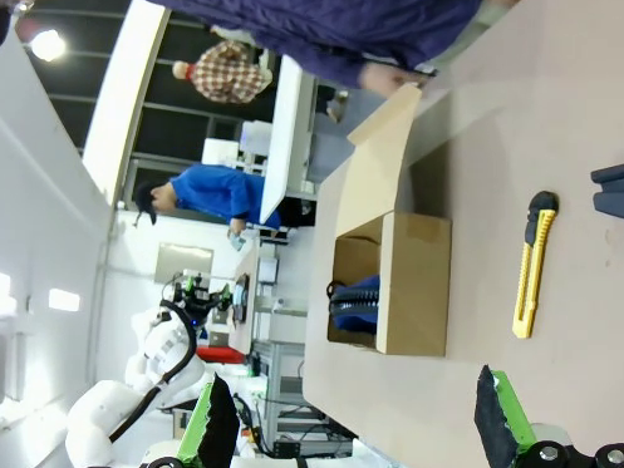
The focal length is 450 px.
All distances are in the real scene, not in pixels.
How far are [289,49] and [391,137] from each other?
1.022ft

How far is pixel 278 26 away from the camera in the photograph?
2.391ft

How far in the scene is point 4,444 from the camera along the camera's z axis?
2455 mm

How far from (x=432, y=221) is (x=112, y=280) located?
6.149 metres

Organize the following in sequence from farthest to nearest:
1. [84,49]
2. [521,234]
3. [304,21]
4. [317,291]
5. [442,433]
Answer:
1. [84,49]
2. [317,291]
3. [304,21]
4. [442,433]
5. [521,234]

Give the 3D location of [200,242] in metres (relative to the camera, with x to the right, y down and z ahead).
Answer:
(-1.603, 0.119, 6.437)

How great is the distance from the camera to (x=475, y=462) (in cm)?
45.1

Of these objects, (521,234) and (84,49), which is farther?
(84,49)

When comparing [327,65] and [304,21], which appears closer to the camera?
[304,21]

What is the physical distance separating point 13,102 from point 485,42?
298.2cm

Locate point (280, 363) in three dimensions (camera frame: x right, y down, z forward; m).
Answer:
(-0.175, 0.696, 2.407)

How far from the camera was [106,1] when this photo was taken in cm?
596.4

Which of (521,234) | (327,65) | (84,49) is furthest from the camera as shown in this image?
(84,49)

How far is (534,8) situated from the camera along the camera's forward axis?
44.7 cm

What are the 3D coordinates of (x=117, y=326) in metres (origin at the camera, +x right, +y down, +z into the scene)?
(-2.678, 1.241, 5.802)

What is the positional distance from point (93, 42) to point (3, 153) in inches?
179.78

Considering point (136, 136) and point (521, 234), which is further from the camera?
point (136, 136)

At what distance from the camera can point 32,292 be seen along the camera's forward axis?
3230 mm

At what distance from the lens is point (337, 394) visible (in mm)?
939

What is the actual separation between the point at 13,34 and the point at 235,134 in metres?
4.718

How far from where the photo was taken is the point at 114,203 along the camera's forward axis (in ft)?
19.975

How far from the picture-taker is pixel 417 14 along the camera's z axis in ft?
2.176

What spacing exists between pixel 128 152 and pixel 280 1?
6380mm
